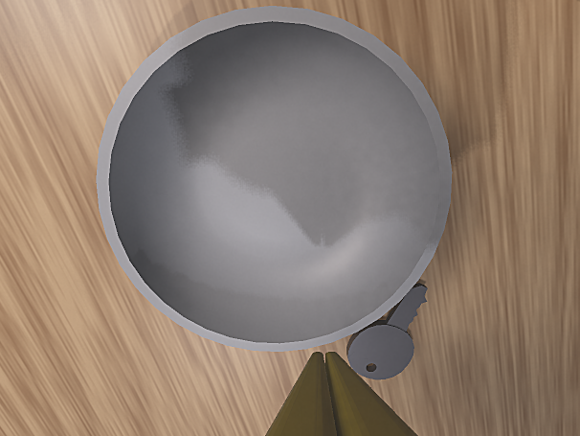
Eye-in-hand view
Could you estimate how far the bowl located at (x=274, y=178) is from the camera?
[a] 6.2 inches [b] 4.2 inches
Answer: b
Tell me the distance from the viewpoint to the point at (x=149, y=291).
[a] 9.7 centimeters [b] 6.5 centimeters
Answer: a
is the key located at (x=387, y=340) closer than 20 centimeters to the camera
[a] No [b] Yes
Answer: b
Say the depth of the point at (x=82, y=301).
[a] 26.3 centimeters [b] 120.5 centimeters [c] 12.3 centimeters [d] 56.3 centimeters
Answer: c
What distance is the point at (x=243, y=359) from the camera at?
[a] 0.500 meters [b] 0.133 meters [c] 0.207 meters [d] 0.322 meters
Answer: b
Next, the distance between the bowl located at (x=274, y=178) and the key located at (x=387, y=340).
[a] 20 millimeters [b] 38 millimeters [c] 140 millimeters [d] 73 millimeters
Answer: d
